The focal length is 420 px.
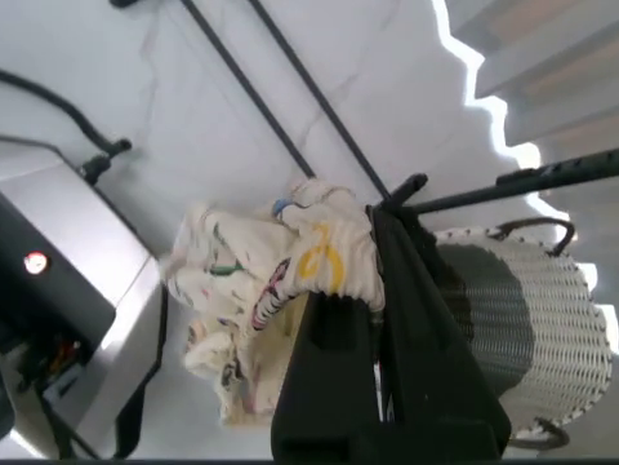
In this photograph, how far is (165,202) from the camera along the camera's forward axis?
89.3cm

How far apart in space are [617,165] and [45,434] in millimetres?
663

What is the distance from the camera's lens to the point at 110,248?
0.618m

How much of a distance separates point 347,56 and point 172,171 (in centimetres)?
54.0

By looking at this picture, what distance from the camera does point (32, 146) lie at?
1.972 feet

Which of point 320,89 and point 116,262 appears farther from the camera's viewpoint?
point 320,89

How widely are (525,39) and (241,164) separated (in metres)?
0.802

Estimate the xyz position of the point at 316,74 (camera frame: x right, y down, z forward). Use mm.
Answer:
(17, -396, 1042)

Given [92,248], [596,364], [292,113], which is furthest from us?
[292,113]

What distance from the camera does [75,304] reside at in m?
0.606

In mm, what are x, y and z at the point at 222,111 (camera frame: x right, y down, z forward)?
(-197, -272, 947)

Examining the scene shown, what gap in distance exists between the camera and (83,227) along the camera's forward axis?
60.8cm

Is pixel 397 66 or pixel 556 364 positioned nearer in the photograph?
pixel 556 364

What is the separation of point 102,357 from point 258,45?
2.461ft

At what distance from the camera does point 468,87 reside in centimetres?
121.1

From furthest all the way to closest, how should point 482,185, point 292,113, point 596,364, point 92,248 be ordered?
point 482,185 > point 292,113 > point 596,364 > point 92,248

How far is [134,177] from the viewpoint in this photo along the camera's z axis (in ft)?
2.865

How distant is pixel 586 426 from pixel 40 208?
1530 mm

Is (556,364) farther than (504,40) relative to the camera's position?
No

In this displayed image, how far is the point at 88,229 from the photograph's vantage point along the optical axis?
2.001ft

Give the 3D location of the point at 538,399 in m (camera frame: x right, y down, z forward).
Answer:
(0.420, 0.307, 0.740)

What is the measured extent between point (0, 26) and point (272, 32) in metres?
0.540

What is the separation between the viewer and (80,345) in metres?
0.613
